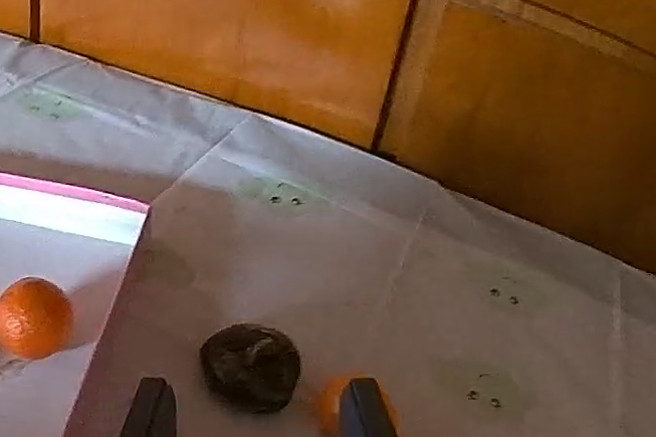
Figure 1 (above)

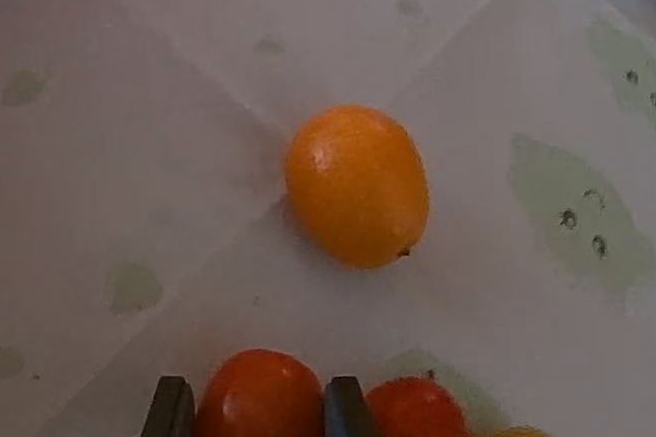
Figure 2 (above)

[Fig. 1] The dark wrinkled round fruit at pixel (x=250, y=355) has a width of 4.9 cm.
